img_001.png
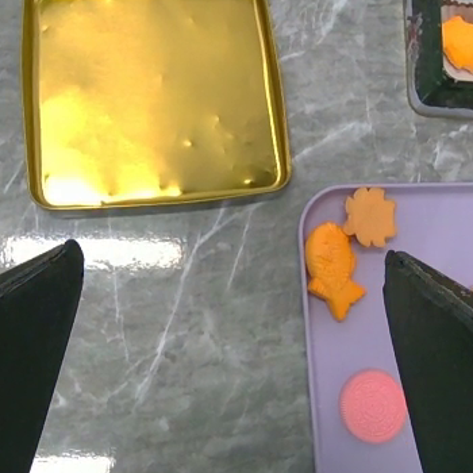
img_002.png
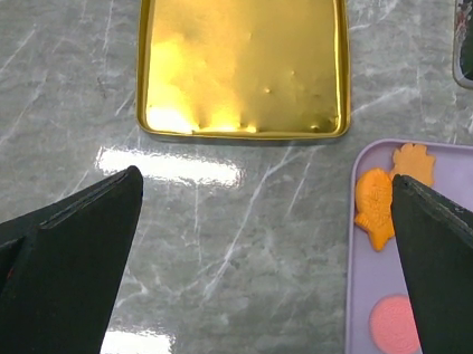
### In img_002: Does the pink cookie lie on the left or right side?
right

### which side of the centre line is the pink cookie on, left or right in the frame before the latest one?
right

